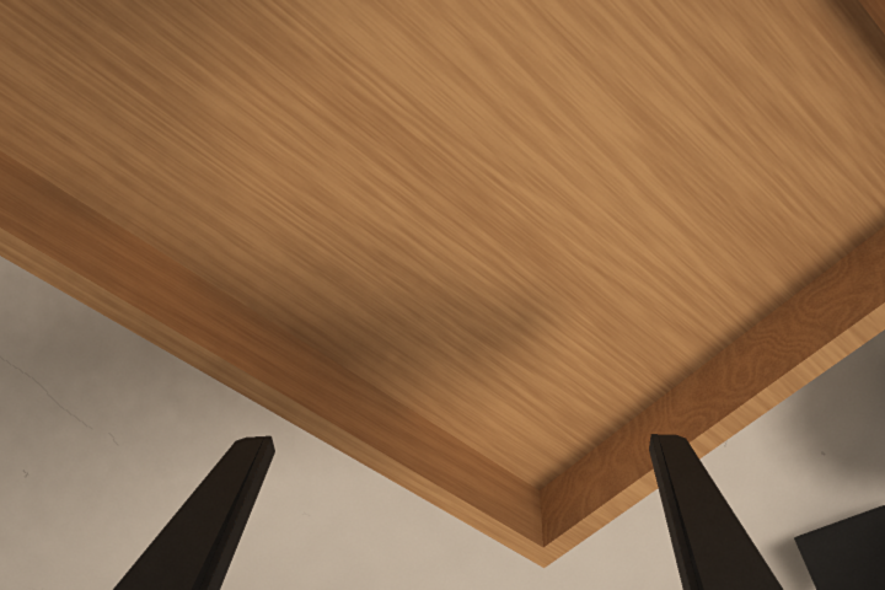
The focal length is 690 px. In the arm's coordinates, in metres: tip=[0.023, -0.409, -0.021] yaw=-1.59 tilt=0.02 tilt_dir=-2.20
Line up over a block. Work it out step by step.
Block: at (863, 554)
Going straight down, the gripper lands at: (471, 286)
Error right in the image ≈ 0.134 m
Error up in the image ≈ -0.102 m
Image right, in the arm's axes = (cos(yaw), sin(yaw)) = (cos(-1.59), sin(-1.59)) = (-0.019, -1.000)
Image up, in the arm's axes = (-sin(yaw), cos(yaw)) = (1.000, -0.019)
Move = error right × image right + error up × image up = 0.134 × (-0.019, -1.000) + (-0.102) × (1.000, -0.019) = (-0.105, -0.132) m
Target = tip + move = (0.023, -0.409) + (-0.105, -0.132) = (-0.082, -0.541) m
Length of the move = √((-0.105)² + (-0.132)²) = 0.169 m
Lined up before the move (within 0.02 m)? 0.169 ≥ 0.02, so no
